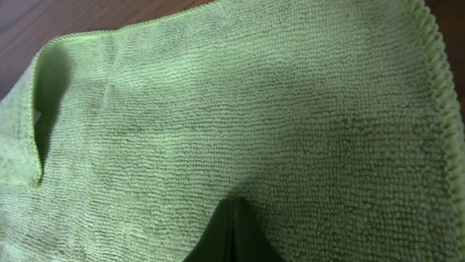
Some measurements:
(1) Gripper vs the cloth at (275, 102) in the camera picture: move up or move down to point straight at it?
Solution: Up
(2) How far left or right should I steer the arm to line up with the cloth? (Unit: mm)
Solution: 17 mm to the right
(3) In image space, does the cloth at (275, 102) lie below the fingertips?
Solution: No
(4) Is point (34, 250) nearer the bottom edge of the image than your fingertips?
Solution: Yes
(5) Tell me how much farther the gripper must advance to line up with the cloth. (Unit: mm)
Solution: 17 mm
